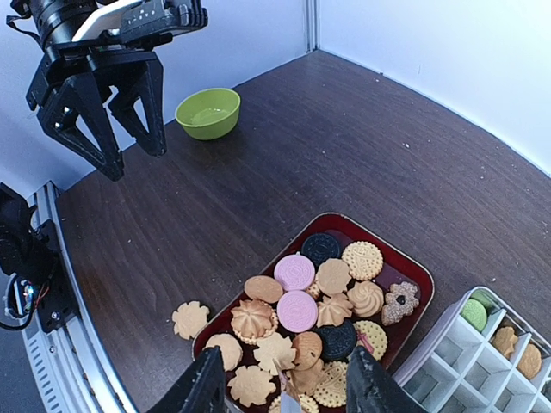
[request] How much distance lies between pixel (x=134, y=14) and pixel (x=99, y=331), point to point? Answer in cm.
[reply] 34
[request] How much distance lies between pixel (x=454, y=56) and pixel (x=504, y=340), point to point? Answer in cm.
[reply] 50
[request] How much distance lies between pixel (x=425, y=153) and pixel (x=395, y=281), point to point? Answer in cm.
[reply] 24
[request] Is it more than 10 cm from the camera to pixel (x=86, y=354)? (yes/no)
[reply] yes
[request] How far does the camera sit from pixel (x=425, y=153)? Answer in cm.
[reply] 43
